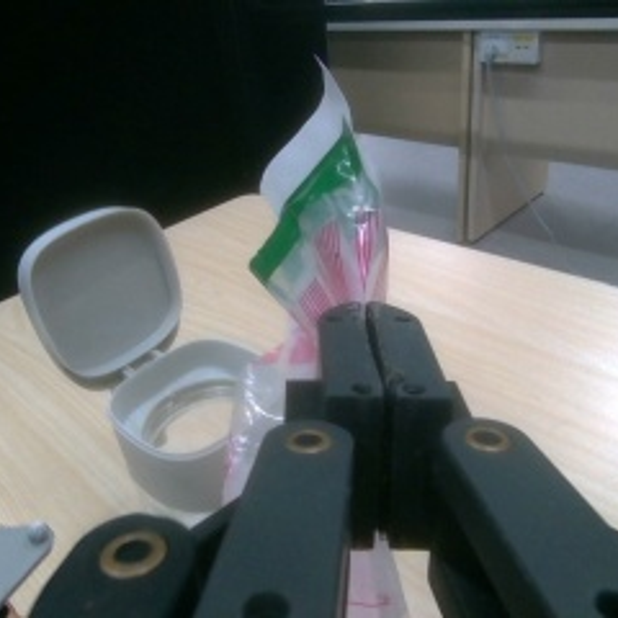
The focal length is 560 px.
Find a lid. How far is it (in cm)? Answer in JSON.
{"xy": [101, 294], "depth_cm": 27.0}
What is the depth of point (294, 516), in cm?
5.7
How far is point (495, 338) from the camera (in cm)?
44.0
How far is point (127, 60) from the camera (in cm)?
94.3
